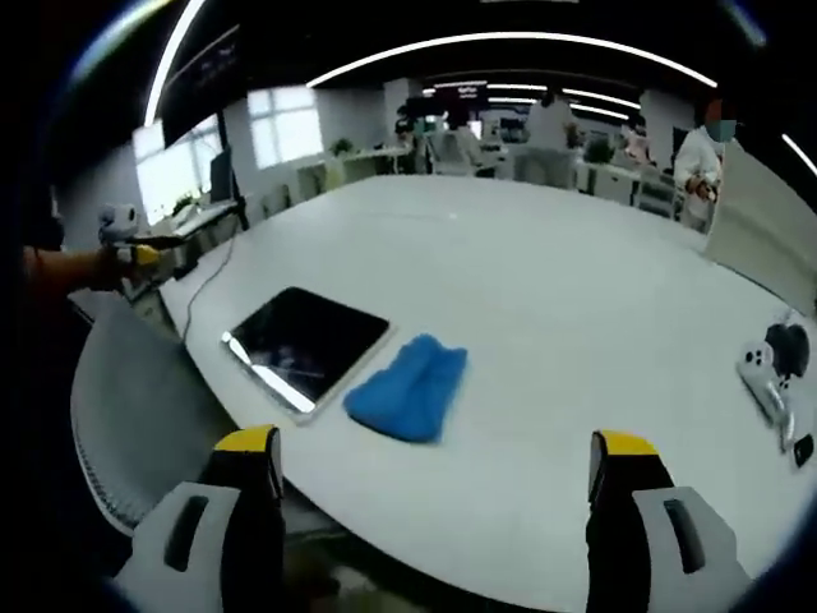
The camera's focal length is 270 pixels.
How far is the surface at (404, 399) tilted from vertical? about 80°
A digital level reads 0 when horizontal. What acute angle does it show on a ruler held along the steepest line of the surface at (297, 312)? about 0°
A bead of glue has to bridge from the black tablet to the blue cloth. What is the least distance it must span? about 1.3 inches
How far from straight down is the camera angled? about 54°
